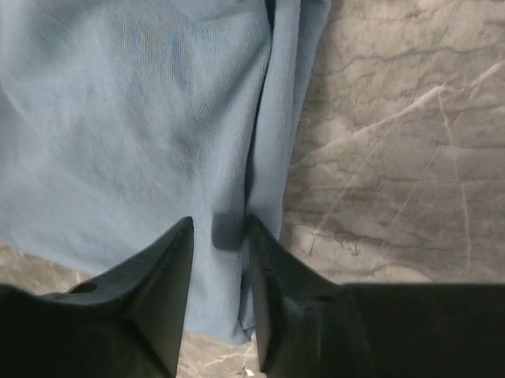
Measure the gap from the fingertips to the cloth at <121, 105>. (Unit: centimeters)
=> 6.4cm
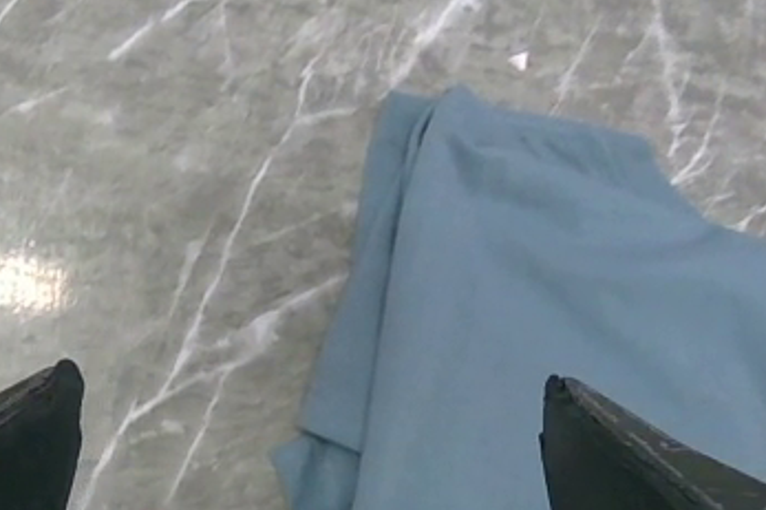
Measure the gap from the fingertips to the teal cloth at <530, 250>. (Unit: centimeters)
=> 26.7cm
